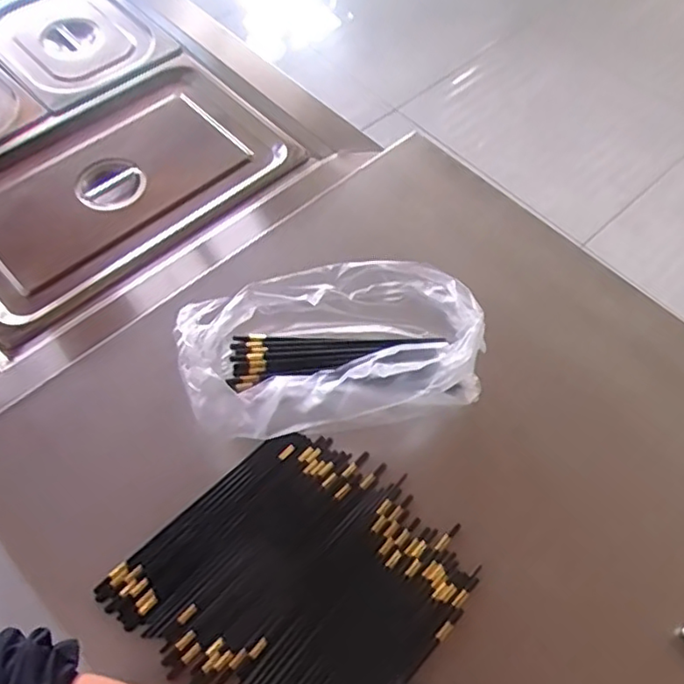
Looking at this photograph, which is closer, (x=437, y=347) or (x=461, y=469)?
(x=437, y=347)

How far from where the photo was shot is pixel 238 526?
0.680 metres

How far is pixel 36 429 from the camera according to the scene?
29.73 inches

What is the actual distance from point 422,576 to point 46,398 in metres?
0.484

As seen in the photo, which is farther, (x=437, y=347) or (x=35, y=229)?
(x=35, y=229)

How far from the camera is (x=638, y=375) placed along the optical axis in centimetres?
88.4

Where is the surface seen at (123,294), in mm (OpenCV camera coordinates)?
(-289, -63, 842)

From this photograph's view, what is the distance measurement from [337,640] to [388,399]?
0.806ft

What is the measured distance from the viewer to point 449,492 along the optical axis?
35.58 inches

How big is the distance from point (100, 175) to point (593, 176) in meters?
1.414

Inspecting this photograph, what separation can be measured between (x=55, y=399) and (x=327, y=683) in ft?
1.465

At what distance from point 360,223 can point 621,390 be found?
17.12 inches

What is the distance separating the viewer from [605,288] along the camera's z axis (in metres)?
0.846

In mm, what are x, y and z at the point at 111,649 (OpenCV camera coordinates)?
(-227, 303, 622)

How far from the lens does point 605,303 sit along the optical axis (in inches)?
33.52

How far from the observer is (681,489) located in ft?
2.973

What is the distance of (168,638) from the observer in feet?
2.036

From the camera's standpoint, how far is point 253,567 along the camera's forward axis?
659mm

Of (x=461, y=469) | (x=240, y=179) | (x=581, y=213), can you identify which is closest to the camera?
(x=461, y=469)

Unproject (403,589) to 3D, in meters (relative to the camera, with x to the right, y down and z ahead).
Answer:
(0.063, 0.254, 0.654)

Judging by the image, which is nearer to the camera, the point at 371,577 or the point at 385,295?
the point at 371,577

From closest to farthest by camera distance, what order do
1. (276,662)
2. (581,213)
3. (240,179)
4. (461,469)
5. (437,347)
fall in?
1. (276,662)
2. (437,347)
3. (461,469)
4. (240,179)
5. (581,213)

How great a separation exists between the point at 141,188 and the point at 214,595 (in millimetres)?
649
